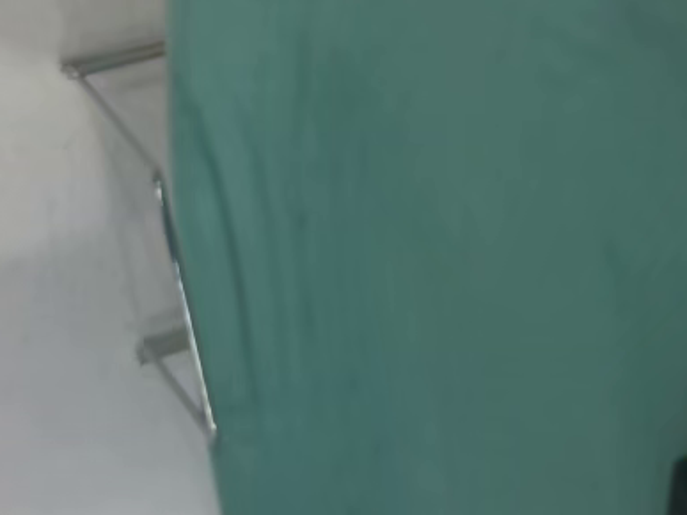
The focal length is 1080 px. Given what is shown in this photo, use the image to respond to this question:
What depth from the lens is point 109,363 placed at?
1.075ft

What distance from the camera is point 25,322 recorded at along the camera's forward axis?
12.49 inches

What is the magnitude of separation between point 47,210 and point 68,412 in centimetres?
6.2

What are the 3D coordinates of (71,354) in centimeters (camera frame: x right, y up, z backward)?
(-8.1, -2.9, -32.4)

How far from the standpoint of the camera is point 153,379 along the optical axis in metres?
0.334

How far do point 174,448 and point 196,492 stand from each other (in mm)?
17

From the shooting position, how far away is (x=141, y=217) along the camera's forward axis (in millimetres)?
322

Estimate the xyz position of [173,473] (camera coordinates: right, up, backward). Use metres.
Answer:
(-0.054, -0.068, -0.342)

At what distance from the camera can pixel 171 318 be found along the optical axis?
33.1 cm

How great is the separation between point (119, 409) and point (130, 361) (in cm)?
1.5

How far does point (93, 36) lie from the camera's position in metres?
0.307

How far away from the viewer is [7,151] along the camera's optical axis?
30.6 centimetres

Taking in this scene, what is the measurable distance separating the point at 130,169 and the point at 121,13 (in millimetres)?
44

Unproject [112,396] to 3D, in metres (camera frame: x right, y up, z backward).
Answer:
(-0.070, -0.043, -0.330)

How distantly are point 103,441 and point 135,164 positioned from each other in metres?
0.086

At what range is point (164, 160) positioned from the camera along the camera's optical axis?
0.320 m

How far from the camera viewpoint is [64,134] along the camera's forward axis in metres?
0.310

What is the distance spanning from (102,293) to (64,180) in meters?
0.035
